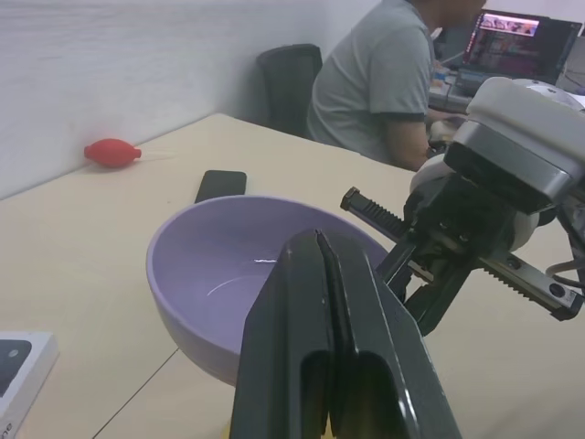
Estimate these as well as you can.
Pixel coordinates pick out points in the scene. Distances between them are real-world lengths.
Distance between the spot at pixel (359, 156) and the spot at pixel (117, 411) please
Roughly 60.9 cm in a straight line.
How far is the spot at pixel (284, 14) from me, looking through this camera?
Roughly 88.2 cm.
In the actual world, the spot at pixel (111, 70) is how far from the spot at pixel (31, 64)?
I'd say 11.7 cm.
